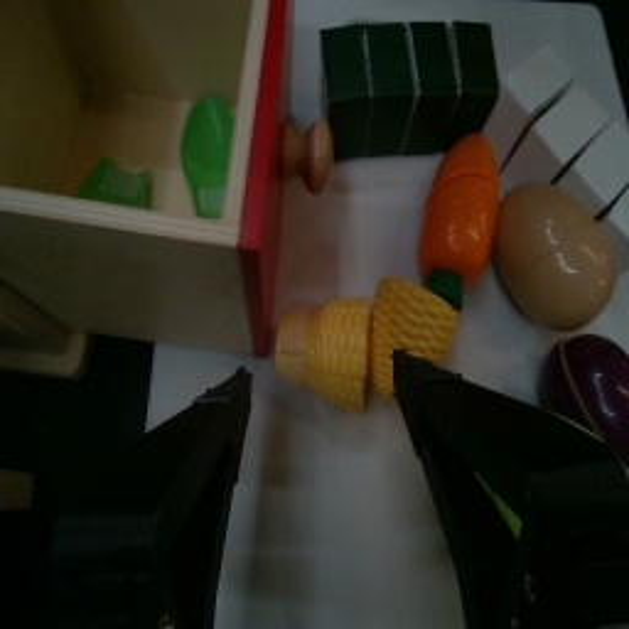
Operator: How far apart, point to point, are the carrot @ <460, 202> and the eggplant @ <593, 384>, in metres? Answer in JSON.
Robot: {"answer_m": 0.08}
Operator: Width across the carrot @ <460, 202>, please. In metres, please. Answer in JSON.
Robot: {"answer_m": 0.03}
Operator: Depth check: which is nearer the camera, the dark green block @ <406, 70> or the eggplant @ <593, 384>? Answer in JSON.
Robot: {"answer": "eggplant"}
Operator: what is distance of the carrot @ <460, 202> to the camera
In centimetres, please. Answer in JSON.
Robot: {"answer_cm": 17}
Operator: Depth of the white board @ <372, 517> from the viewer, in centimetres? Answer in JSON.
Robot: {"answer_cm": 17}
